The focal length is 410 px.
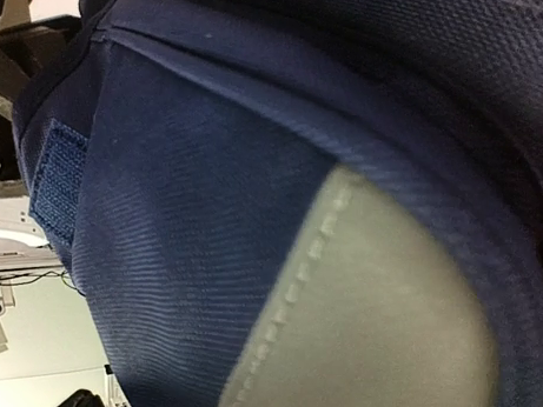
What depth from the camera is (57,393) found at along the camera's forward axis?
1.678m

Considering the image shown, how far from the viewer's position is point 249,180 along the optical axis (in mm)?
70

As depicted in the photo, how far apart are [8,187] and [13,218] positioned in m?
0.461

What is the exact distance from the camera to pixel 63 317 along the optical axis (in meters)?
1.637

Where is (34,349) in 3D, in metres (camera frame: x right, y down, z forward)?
(-1.102, 0.678, 1.585)

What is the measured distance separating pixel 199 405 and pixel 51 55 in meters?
0.146

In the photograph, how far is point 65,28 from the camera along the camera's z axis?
168 mm

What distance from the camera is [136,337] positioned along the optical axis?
0.279ft

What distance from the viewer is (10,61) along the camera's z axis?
13.2 centimetres

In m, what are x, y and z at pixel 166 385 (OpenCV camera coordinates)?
(-0.023, 0.039, 0.079)

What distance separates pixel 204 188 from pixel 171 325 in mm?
29

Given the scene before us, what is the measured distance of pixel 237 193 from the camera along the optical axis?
71mm

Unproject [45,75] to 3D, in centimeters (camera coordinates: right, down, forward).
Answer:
(-7.8, -4.4, 12.0)

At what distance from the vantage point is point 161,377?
8.0 centimetres

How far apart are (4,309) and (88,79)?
110.6cm

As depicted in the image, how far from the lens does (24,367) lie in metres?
1.569
